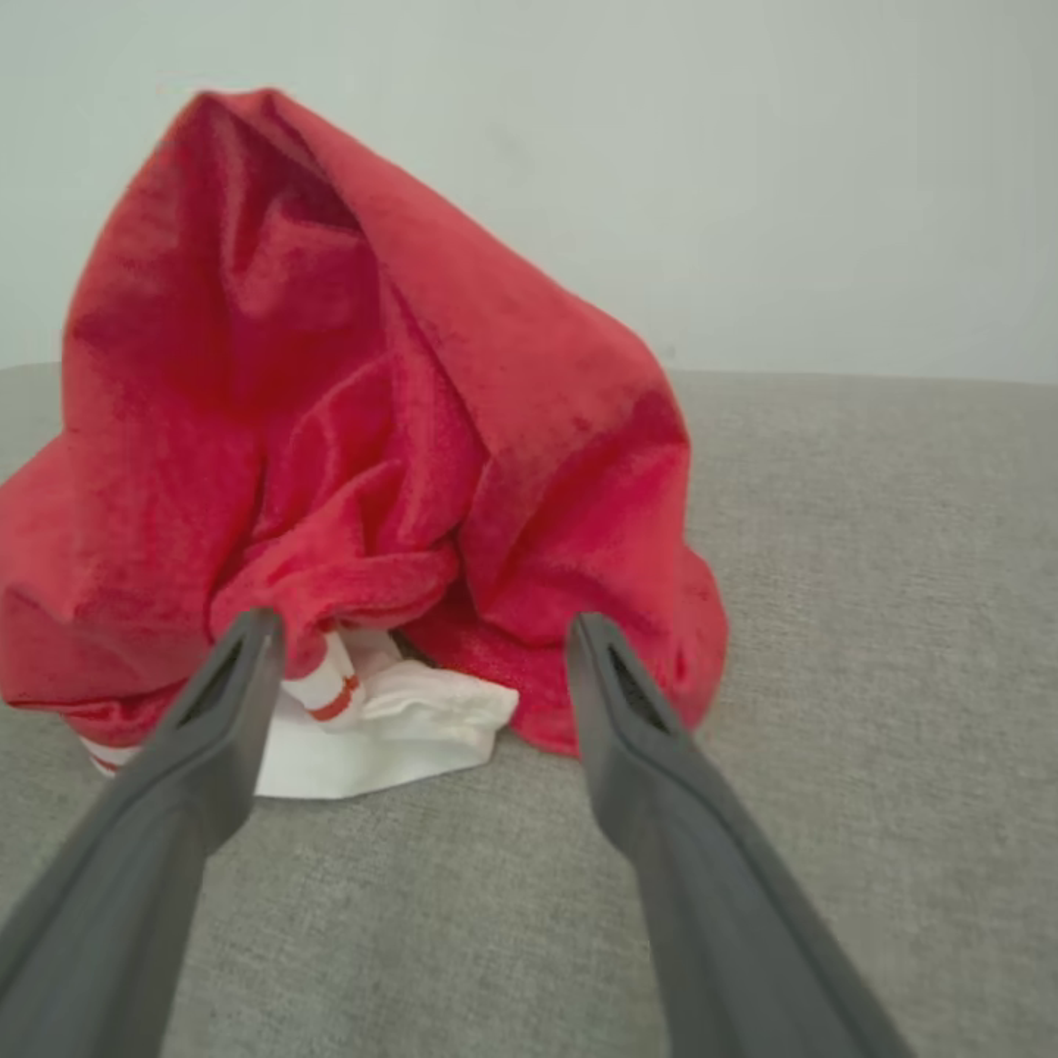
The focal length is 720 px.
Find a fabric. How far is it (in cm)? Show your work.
Position in the image: (316, 465)
Edges: (65, 417), (683, 425)
Size in the image = sqrt((683 - 65)^2 + (425 - 417)^2) = 618 px
Actual size: about 14.5 cm
Distance = focal length * actual size / size in the image = 720 * 14.5 / 618 = 16.9 cm
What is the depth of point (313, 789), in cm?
18.5
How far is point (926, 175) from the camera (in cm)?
47.8
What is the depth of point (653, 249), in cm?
57.4
